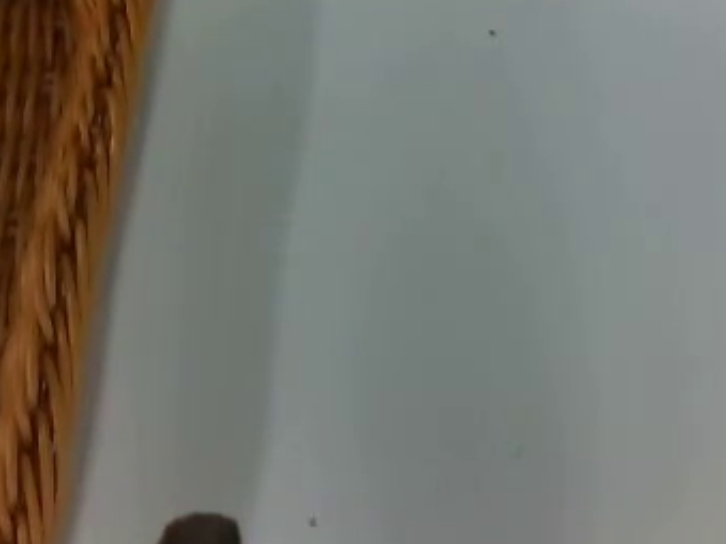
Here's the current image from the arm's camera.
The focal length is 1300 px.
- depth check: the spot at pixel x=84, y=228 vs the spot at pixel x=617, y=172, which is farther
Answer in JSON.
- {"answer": "spot at pixel x=617, y=172"}
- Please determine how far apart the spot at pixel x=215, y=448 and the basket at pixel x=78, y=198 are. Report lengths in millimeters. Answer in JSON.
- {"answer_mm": 89}
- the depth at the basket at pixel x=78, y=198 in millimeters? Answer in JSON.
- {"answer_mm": 341}
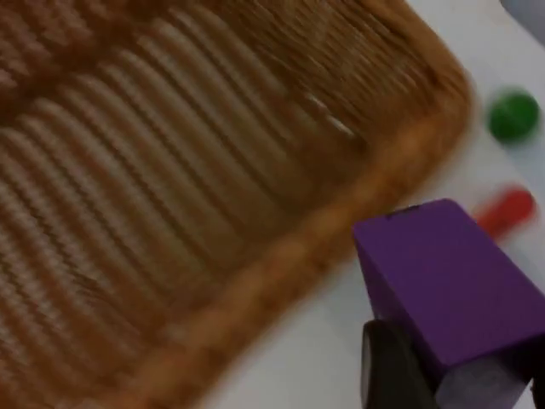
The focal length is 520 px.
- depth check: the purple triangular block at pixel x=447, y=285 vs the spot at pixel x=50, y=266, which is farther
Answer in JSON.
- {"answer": "spot at pixel x=50, y=266"}
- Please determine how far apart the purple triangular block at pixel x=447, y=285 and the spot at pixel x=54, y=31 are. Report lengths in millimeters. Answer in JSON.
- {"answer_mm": 449}
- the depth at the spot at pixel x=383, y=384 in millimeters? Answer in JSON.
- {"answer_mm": 88}
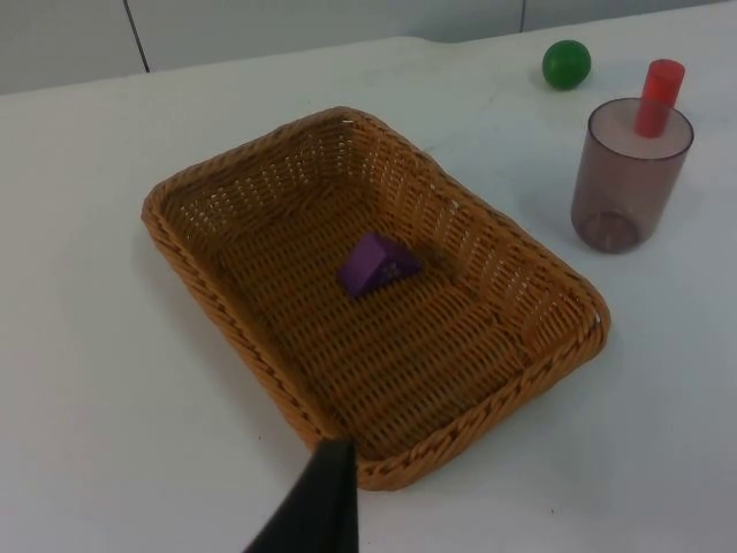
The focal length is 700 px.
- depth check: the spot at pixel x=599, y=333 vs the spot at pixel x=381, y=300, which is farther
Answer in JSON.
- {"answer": "spot at pixel x=381, y=300"}
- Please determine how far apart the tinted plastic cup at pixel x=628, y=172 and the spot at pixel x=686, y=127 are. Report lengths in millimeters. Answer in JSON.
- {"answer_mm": 48}
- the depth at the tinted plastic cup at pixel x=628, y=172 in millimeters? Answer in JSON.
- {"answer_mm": 487}
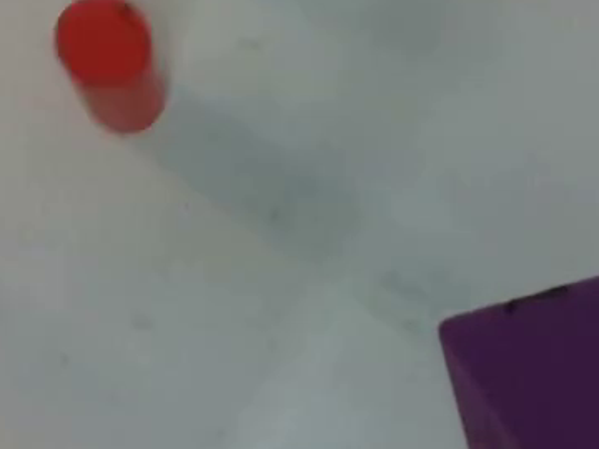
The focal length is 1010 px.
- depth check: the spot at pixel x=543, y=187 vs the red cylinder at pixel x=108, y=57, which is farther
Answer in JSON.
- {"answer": "spot at pixel x=543, y=187"}
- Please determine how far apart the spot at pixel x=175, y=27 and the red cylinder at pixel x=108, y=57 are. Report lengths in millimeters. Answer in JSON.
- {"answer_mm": 71}
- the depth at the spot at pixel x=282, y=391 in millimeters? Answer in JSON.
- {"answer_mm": 361}
